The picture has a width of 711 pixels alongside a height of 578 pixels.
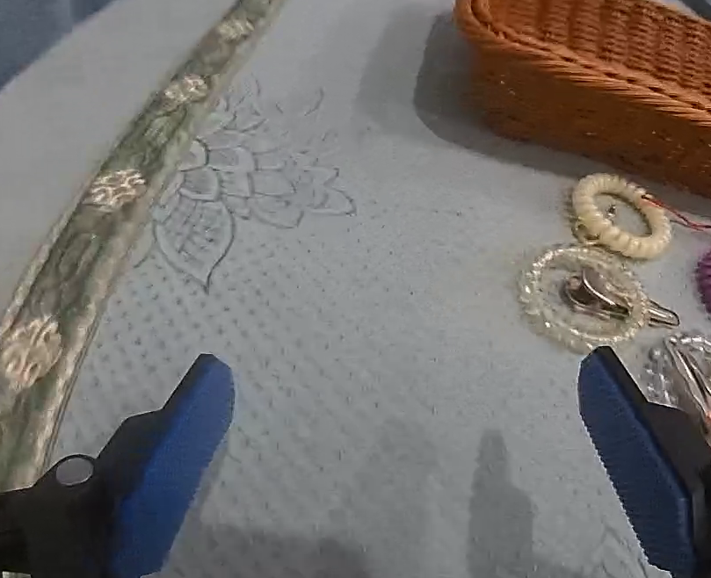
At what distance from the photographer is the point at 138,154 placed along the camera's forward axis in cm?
23.3

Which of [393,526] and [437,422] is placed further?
[437,422]

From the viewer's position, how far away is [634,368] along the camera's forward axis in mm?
182

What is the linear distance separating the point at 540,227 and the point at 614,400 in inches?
5.92

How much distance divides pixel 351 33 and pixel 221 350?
0.839ft

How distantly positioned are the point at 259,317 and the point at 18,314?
9.0cm

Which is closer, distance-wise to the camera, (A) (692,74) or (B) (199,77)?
(B) (199,77)

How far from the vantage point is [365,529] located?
0.457 ft

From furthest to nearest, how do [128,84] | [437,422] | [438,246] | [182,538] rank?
[128,84], [438,246], [437,422], [182,538]

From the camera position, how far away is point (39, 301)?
173 mm

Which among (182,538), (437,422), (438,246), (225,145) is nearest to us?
(182,538)

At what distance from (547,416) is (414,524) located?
5.8 centimetres

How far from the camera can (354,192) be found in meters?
0.228

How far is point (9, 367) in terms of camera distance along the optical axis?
0.508ft

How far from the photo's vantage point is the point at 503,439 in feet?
0.528

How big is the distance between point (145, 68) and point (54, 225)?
5.45 inches

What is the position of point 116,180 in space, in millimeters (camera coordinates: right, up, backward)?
(-106, 45, -219)

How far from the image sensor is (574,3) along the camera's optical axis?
33.2cm

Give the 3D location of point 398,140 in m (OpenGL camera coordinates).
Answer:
(0.021, 0.072, -0.257)

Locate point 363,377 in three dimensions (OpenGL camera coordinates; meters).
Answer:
(0.002, -0.028, -0.171)

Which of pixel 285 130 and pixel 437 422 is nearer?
pixel 437 422

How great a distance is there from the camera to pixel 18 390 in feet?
0.494
